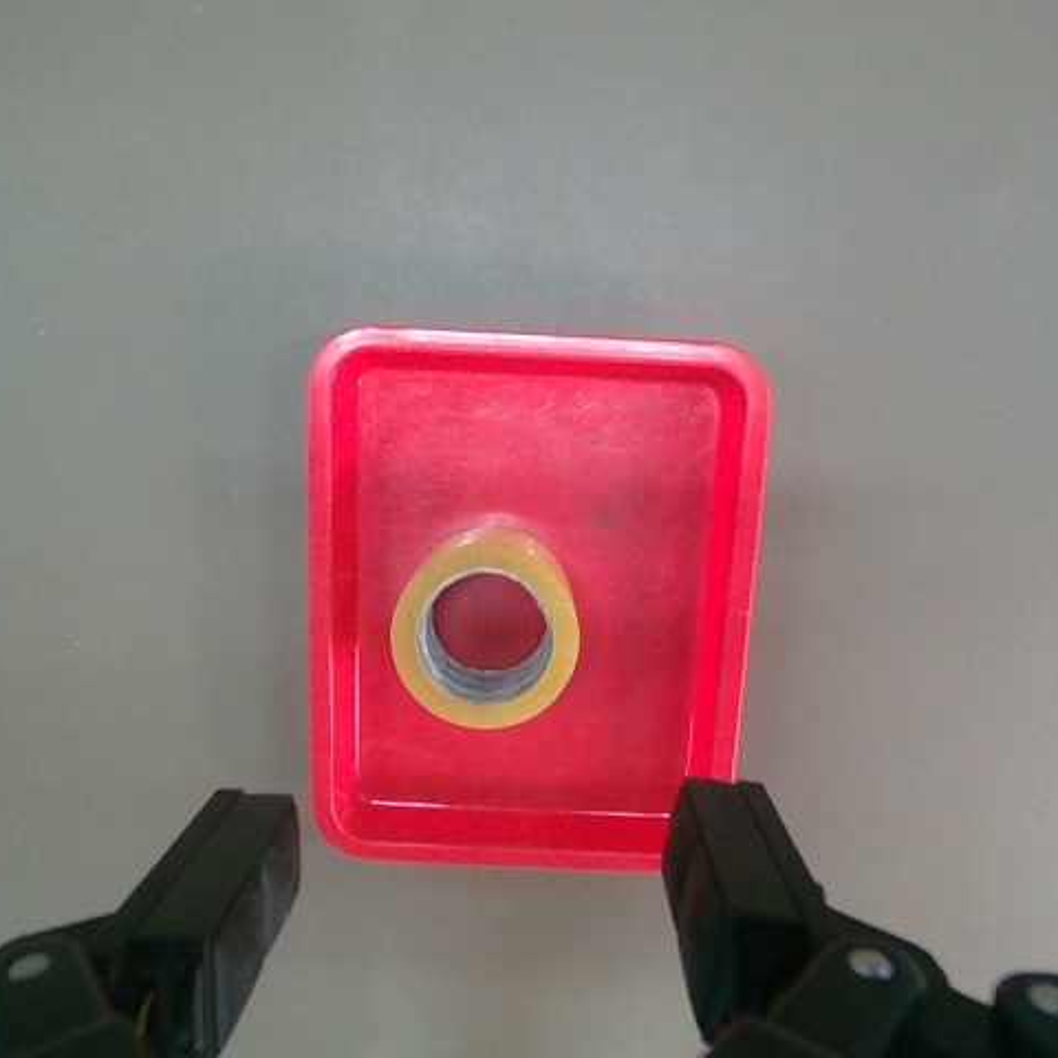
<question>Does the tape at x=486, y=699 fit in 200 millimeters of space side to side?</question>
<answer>yes</answer>
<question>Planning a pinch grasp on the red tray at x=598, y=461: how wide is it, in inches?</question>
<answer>The width of the red tray at x=598, y=461 is 10.3 inches.</answer>
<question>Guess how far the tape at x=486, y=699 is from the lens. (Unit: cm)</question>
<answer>From the lens, the tape at x=486, y=699 is about 50.8 centimeters away.</answer>
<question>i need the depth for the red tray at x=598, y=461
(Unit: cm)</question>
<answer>The distance between the lens and the red tray at x=598, y=461 is 52.3 centimeters.</answer>
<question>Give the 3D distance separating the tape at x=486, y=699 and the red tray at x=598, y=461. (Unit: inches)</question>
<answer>A straight line from the tape at x=486, y=699 to the red tray at x=598, y=461 would be 6.3 inches long.</answer>
